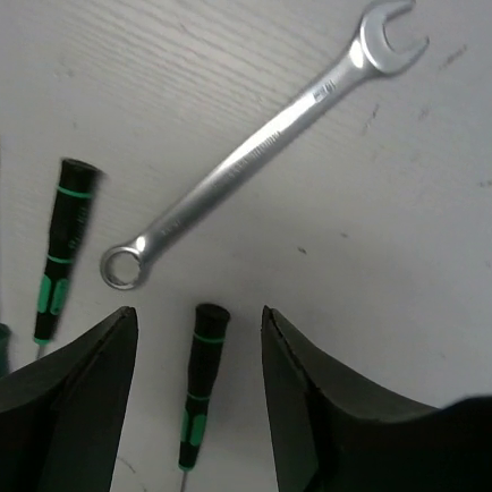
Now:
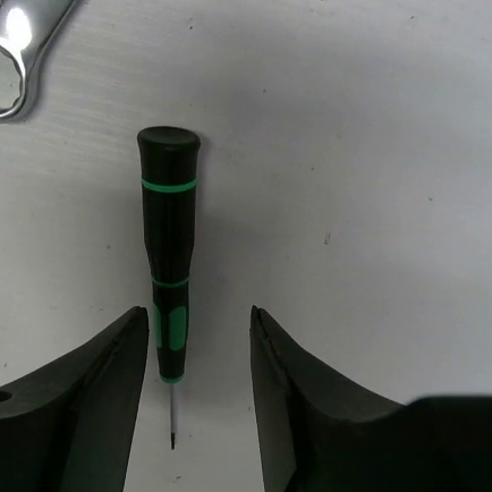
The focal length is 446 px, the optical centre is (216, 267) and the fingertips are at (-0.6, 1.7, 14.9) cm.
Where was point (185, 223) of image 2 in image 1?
[213, 362]
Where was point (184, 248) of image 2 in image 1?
[210, 376]
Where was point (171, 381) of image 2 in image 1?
[186, 469]
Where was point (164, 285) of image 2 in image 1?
[194, 397]
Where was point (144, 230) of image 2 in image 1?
[188, 362]
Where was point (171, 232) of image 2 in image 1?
[204, 366]
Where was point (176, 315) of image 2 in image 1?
[198, 420]
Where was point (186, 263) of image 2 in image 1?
[210, 386]
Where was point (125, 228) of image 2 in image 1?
[175, 358]
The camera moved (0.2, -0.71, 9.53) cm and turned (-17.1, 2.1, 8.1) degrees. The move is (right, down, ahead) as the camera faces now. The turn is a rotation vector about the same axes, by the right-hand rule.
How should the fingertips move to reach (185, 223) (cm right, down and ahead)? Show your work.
Same point in image 1: (213, 362)
Lens distortion: small
With the camera's turn undone = (213, 362) rotated by (17.1, -2.1, -8.1) degrees = (201, 228)
Shift in x = 201 − 185 = 16 px
Pixels from centre = 201 − 216 = -15 px
Depth = (focal length × move right − pixels from centre × move ahead) / shift = (446 × 0.2 − (-15) × 9.53) / 16 = (89.2 − (-142.95)) / 16 = 232.15 / 16 = 14.5 cm
Right of the camera = (x − centre x) × depth / focal length = (185 − 216) × 14.5 / 446 = -1.0 cm
Down from the camera = (y − centre y) × depth / focal length = (223 − 267) × 14.5 / 446 = -1.4 cm
From the fingertips = (right, down, depth) − fingertips = (-1.0, -1.4, 14.5) − (-0.6, 1.7, 14.9) = (-0.4, -3.1, -0.4) cm
Between the fingers? no
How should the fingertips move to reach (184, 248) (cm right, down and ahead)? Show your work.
Same point in image 1: (210, 376)
Lens distortion: small
With the camera's turn undone = (210, 376) rotated by (17.1, -2.1, -8.1) degrees = (200, 242)
Shift in x = 200 − 184 = 16 px
Pixels from centre = 200 − 216 = -16 px
Depth = (focal length × move right − pixels from centre × move ahead) / shift = (446 × 0.2 − (-16) × 9.53) / 16 = (89.2 − (-152.48)) / 16 = 241.68 / 16 = 15.1 cm
Right of the camera = (x − centre x) × depth / focal length = (184 − 216) × 15.1 / 446 = -1.1 cm
Down from the camera = (y − centre y) × depth / focal length = (248 − 267) × 15.1 / 446 = -0.6 cm
From the fingertips = (right, down, depth) − fingertips = (-1.1, -0.6, 15.1) − (-0.6, 1.7, 14.9) = (-0.5, -2.3, 0.2) cm
Between the fingers? no
